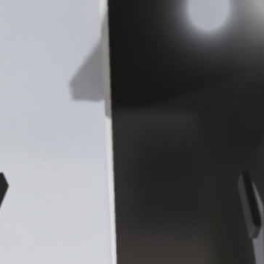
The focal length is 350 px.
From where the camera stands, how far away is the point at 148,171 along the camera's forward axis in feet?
0.361

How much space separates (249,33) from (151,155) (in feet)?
0.151

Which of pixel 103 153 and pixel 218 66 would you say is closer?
pixel 218 66

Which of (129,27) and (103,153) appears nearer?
(129,27)

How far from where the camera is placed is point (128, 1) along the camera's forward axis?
0.075 m

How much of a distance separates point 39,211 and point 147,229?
0.147ft

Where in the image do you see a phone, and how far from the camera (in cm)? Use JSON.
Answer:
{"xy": [234, 112], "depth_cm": 9.2}

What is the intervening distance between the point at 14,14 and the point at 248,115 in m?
0.066

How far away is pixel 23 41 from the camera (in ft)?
0.308

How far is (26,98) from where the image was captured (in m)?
0.106

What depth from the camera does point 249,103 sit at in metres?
0.089

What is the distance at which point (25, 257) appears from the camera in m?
0.168

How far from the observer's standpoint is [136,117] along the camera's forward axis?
96 millimetres

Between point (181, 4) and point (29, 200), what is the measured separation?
9.9cm

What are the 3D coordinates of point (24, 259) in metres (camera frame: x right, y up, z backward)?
(-0.051, -0.061, -0.170)

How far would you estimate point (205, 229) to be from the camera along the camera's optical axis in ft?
0.420

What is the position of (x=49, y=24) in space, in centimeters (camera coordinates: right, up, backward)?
(-2.1, 2.7, -9.0)
